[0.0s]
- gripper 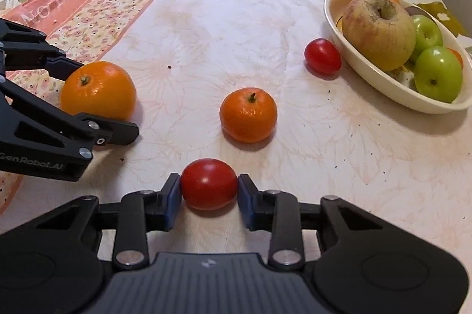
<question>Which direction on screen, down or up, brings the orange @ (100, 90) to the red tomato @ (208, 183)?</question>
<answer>down</answer>
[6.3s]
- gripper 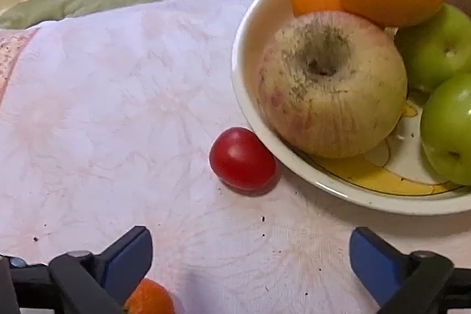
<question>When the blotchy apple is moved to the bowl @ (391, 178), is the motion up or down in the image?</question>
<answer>down</answer>
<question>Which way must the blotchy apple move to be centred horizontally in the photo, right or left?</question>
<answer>left</answer>
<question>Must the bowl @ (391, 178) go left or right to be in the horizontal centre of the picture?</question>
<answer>left</answer>
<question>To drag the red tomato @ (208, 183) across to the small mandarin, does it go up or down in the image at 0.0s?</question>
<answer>up</answer>
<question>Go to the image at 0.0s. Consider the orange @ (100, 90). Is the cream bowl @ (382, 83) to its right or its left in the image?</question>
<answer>right</answer>
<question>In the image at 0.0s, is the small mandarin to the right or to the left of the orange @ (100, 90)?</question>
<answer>right</answer>
